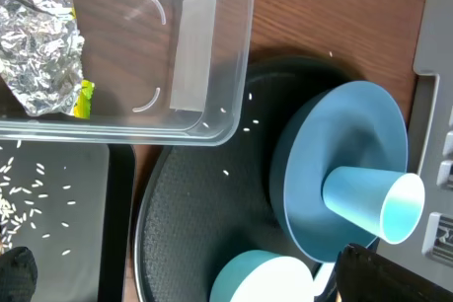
gripper to the light blue bowl at (345, 129): go left or go right? Tell me briefly.

My answer: right.

Is the cup at (374, 196) leftwards compared to the claw? Yes or no?

No.

How far from the camera would you say the cup at (374, 196) is? Tell me briefly.

That's 12.8 inches.

